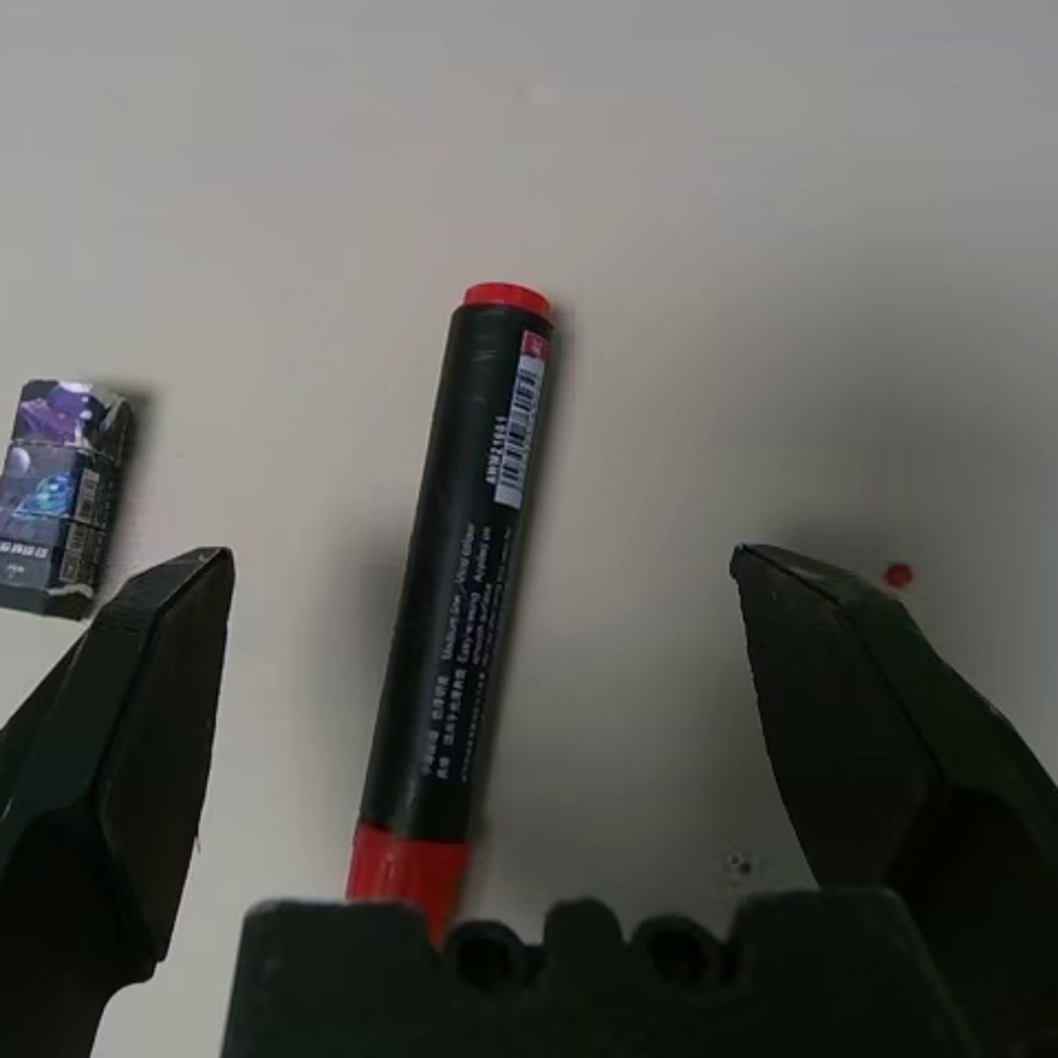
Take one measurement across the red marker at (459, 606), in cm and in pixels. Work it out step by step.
True span ≈ 1.8 cm
Opposite edges: (403, 596), (511, 616)
Span in pixels = √((511 − 403)² + (616 − 596)²) = 110 px
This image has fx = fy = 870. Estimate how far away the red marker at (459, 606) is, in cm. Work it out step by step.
Distance from the camera = focal length × true span / span in pixels = 870 × 1.8 / 110 = 14.2 cm
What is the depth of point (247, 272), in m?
0.165
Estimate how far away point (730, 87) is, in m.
0.154
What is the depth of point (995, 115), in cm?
14.4
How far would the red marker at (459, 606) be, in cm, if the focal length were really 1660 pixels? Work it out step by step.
Distance from the camera = focal length × true span / span in pixels = 1660 × 1.8 / 110 = 27.2 cm
